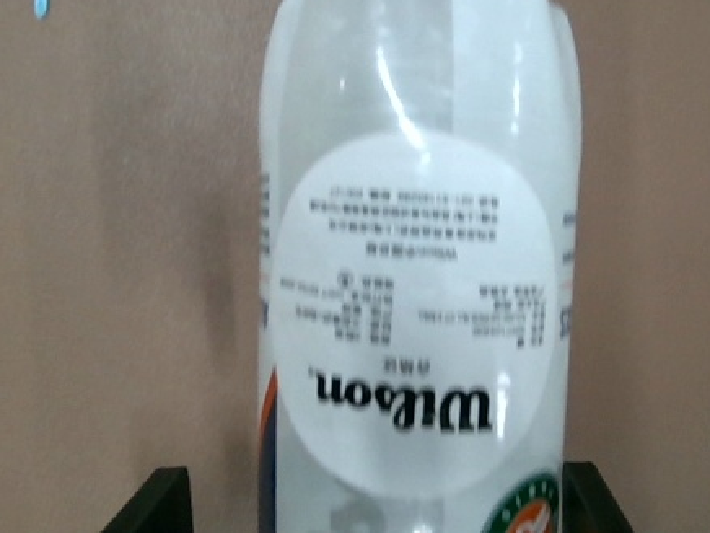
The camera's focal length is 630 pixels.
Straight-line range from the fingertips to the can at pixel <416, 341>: 6.3 centimetres.
